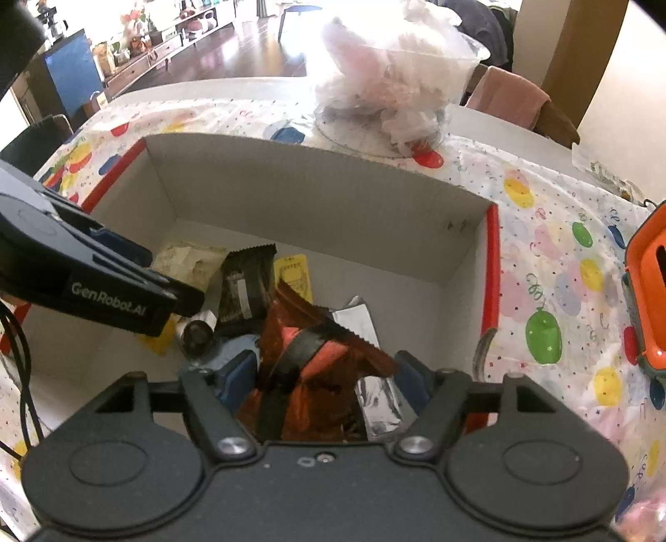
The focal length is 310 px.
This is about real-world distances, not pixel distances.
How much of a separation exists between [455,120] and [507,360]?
374mm

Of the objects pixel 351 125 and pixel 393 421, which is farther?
pixel 351 125

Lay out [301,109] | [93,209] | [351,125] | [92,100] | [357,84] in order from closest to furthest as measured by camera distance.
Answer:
[93,209] → [357,84] → [351,125] → [301,109] → [92,100]

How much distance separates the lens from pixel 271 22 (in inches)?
123.55

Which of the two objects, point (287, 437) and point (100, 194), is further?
point (100, 194)

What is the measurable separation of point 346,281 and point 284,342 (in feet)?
0.47

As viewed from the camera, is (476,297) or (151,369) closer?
(476,297)

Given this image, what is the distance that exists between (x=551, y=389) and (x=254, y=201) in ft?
1.00

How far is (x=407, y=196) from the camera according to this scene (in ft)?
0.64

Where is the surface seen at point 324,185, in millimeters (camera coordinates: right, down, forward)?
(-2, -69, 210)

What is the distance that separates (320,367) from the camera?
0.398ft

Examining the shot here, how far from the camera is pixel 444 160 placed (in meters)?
0.35

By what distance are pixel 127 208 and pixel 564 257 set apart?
45.2 cm

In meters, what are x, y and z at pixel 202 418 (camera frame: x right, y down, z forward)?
(-0.029, 0.032, 0.064)

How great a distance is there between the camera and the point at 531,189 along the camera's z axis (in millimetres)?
336

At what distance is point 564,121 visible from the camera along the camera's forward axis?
44.6cm

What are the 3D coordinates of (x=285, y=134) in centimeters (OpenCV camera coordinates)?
(-5.4, -19.4, 37.0)

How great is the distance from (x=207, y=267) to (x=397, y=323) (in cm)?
15.6

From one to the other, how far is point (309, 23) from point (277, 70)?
2.51 metres

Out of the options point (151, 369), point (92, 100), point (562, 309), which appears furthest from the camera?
point (92, 100)

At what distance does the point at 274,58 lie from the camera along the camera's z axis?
2.33 m

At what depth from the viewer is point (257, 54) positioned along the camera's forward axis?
7.914 ft

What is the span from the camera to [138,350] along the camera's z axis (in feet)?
0.74
